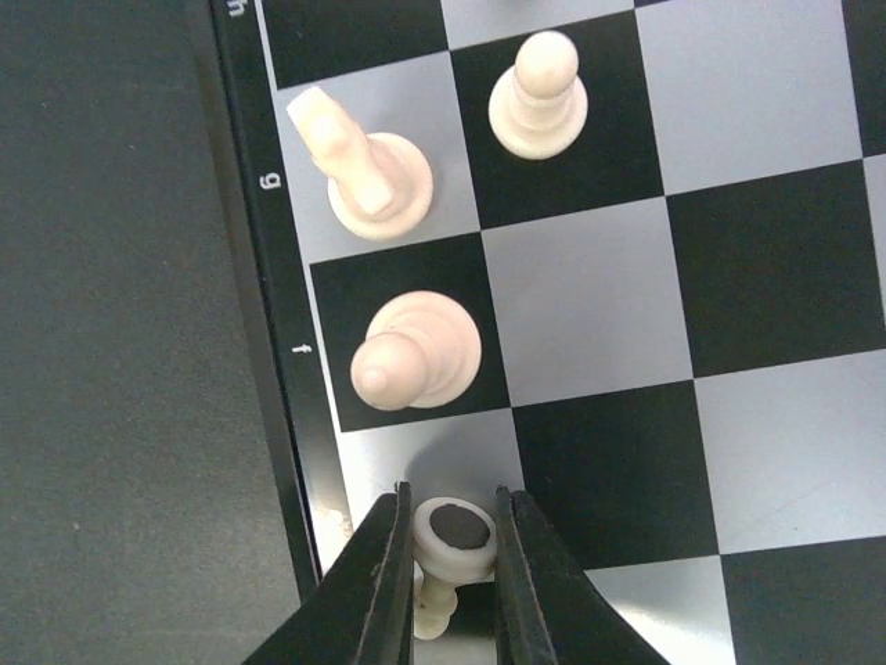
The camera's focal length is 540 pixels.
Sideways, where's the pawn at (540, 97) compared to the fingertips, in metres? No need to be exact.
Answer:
0.01 right
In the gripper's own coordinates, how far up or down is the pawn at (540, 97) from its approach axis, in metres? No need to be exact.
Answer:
0.07 up
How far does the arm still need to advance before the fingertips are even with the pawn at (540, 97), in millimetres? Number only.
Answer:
9
